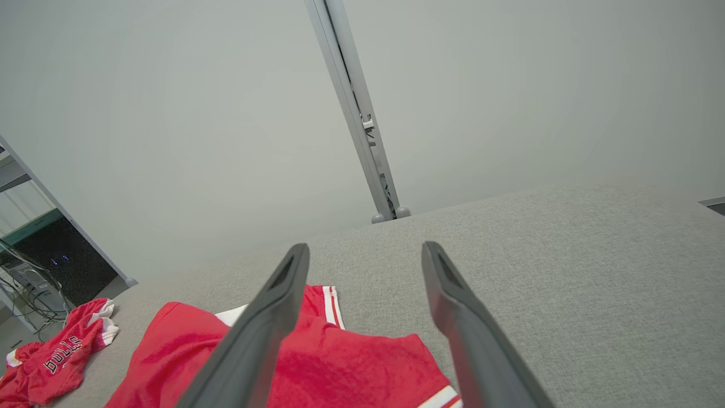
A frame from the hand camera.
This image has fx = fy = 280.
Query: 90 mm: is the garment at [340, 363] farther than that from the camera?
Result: yes
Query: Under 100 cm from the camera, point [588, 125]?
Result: yes
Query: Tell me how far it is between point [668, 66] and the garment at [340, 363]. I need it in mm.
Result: approx. 846 mm
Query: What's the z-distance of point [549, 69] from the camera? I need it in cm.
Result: approx. 57.9 cm
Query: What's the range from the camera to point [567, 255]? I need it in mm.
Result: approx. 298 mm
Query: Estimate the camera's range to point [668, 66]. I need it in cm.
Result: approx. 53.8 cm
